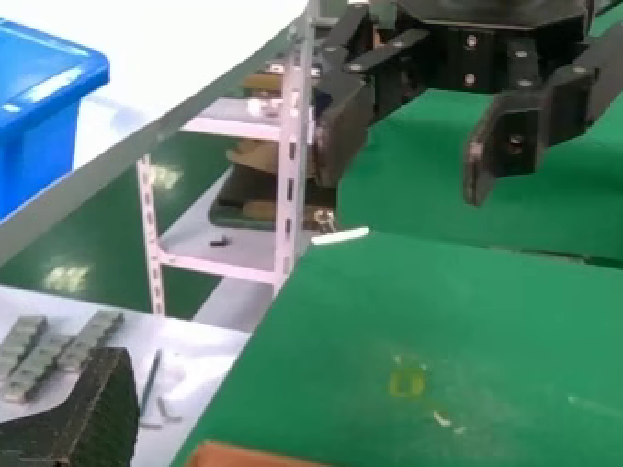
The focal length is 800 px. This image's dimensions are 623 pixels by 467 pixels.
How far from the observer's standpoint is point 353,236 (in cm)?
97.0

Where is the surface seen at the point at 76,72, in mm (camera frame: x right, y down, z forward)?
(-117, -79, 412)

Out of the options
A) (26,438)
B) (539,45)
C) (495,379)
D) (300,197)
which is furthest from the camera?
(300,197)

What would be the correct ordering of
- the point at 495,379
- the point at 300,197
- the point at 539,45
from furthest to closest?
the point at 300,197
the point at 495,379
the point at 539,45

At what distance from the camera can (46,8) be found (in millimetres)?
683

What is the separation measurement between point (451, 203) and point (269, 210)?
66.7cm

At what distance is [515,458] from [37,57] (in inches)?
18.39

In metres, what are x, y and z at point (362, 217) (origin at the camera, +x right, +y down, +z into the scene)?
(0.094, -0.025, 1.470)

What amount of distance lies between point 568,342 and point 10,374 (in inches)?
23.90

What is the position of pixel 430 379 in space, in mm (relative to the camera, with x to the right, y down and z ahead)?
(111, 137, 733)

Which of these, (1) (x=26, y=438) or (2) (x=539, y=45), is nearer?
(1) (x=26, y=438)

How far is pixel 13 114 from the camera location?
36.7cm

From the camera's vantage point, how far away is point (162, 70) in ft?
2.013

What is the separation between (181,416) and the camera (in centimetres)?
85.3

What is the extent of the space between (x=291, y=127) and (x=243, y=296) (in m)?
1.256

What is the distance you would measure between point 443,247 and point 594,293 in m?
0.181

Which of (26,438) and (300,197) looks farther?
(300,197)

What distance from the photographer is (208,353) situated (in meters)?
0.958

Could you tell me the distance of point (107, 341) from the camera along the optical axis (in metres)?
0.970

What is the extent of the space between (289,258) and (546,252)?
0.644 meters

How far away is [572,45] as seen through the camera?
34.3 cm

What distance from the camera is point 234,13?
28.92 inches
